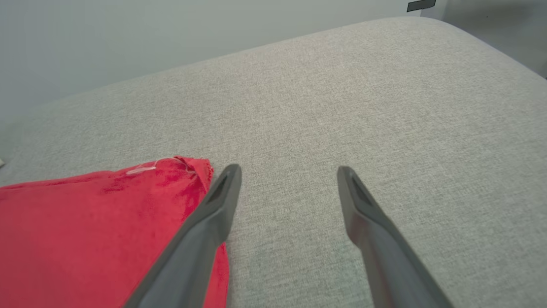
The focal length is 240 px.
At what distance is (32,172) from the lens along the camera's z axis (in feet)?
0.77

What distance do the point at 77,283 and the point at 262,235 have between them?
122 mm

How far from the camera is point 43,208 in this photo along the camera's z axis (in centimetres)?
20.0

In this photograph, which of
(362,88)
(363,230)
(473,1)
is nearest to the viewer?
(363,230)

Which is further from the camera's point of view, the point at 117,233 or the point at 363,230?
the point at 117,233

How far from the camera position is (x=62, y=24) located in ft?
1.57

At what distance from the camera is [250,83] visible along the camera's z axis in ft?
0.91

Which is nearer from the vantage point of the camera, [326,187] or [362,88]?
[326,187]

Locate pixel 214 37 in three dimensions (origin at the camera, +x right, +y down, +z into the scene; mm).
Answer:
(-131, -258, 532)

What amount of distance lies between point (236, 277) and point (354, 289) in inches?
2.68

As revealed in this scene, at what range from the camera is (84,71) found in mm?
561

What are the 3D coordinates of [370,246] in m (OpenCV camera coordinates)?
(0.029, 0.028, 0.072)

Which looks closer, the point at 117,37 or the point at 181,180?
the point at 181,180

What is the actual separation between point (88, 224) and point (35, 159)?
141mm

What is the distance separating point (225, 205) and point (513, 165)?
202 millimetres

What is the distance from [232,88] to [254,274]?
19.8 cm

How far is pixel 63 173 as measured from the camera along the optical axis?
0.742ft

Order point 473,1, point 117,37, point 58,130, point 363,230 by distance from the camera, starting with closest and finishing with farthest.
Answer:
point 363,230 → point 58,130 → point 117,37 → point 473,1

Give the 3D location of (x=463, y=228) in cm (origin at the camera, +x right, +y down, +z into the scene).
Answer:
(11.5, 4.5, 14.2)

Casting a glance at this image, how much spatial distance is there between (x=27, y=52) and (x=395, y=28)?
73.0 cm

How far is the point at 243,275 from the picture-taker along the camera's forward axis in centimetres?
14.6

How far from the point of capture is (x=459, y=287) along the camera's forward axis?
4.91 inches

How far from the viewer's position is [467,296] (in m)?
0.12
